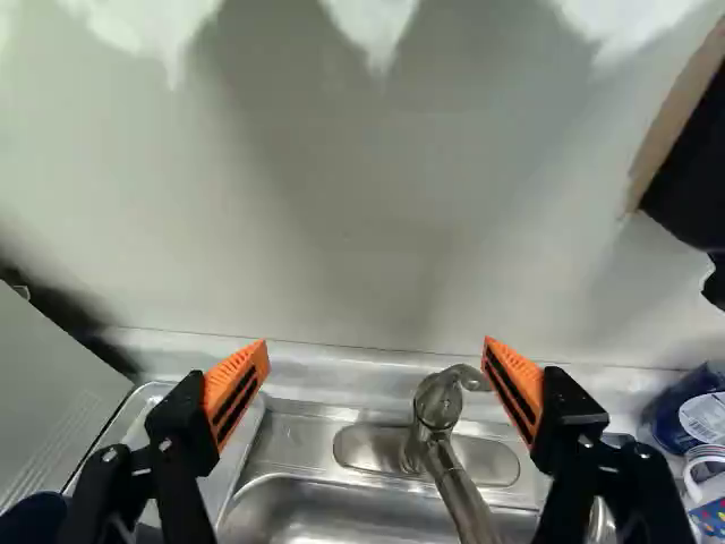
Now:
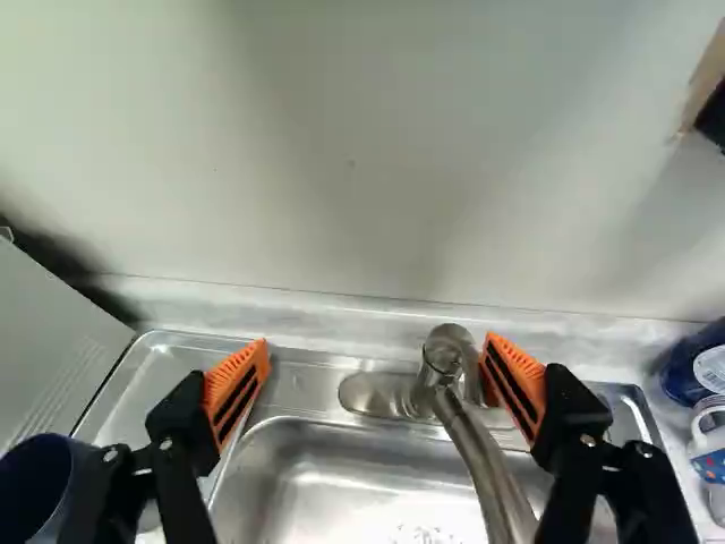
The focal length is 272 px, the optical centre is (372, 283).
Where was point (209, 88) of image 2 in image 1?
[223, 179]
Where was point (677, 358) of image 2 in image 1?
[664, 407]
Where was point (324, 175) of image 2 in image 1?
[321, 244]
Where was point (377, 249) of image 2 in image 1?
[370, 306]
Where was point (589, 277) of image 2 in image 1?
[568, 330]
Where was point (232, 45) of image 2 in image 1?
[245, 149]
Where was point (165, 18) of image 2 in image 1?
[190, 128]
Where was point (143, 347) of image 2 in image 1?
[140, 398]
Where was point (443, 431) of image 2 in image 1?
[436, 489]
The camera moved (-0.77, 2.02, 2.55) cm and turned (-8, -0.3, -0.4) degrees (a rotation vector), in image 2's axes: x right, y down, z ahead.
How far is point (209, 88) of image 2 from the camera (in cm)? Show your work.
Same point in image 1: (223, 179)
Lens distortion: small
With the camera's turn undone = (223, 179) rotated by (8, 0.3, 0.4) degrees = (216, 132)
Shift in y = 132 − 88 = 44 px
Pixels from centre = 132 − 283 = -151 px
Depth = (focal length × move down − pixels from centre × move ahead) / shift = (272 × 2.02 − (-151) × 2.55) / 44 = (549.44 − (-385.05)) / 44 = 934.49 / 44 = 21.2 cm
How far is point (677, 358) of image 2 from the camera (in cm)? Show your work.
Same point in image 1: (664, 407)
Lens distortion: too large to triangulate
Depth ≈ 34.6 cm
